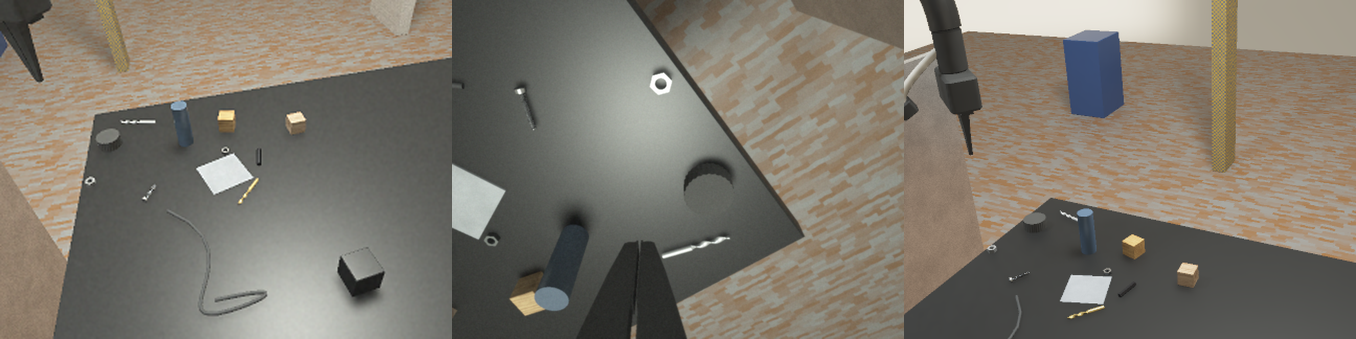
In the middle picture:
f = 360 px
- What's the length of the vector from the cube @ column 527, row 294 to the bolt @ column 525, row 105? Give it in millimeters.
- 207 mm
- What's the length of the vector from the nut @ column 658, row 88 to the surface at column 837, row 33? Give it in millimeters.
- 971 mm
- What's the length of the vector from the cylinder @ column 562, row 269 to the tile @ column 472, row 201? Give it in millimeters.
- 122 mm
- What's the length of the vector from the surface at column 897, row 324 to the surface at column 590, row 82? Give it in millimeters.
- 1976 mm
